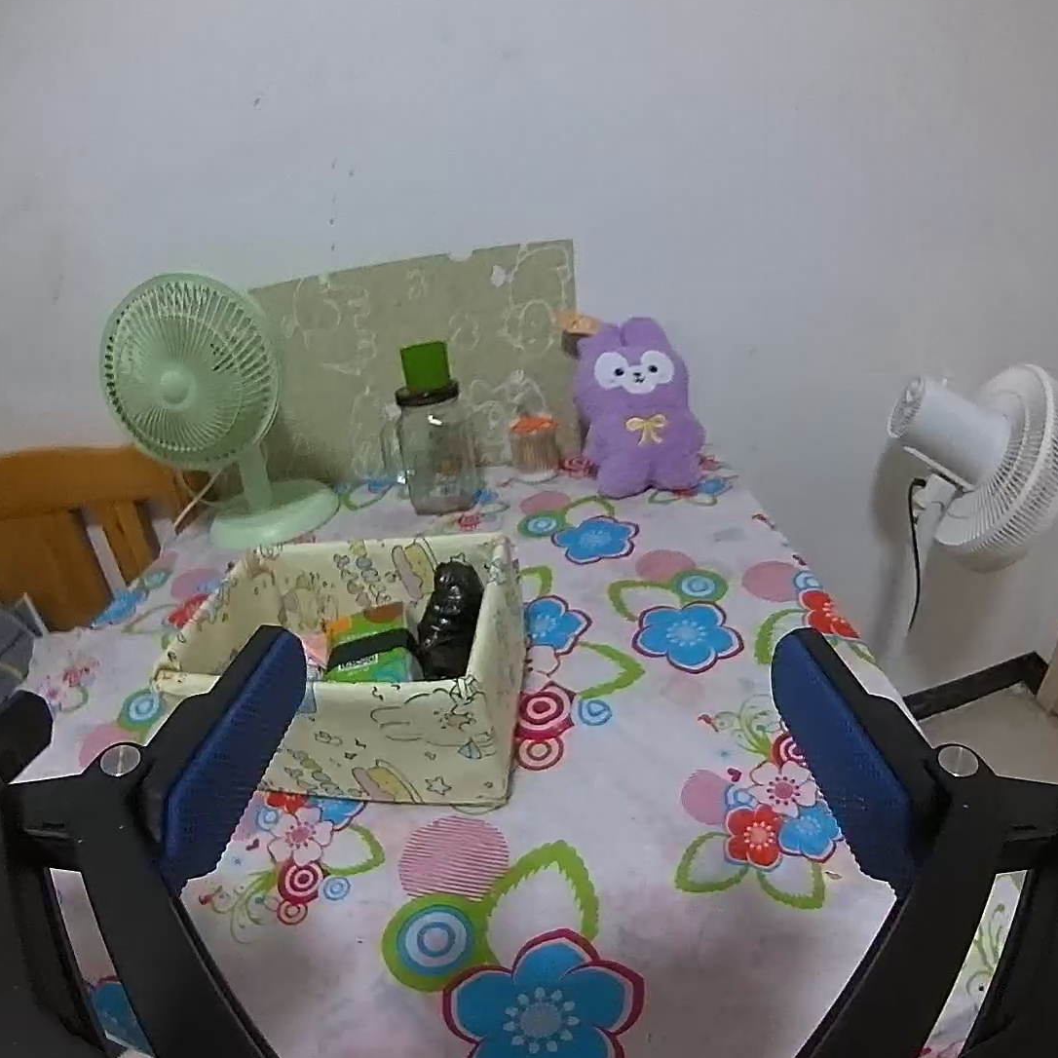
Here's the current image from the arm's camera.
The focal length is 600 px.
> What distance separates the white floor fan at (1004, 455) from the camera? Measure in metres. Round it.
0.58 m
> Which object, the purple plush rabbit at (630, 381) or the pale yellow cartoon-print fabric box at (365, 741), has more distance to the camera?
the purple plush rabbit
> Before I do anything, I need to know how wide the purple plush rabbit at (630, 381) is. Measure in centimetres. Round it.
12 cm
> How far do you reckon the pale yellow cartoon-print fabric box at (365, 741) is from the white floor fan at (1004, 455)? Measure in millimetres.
757 mm
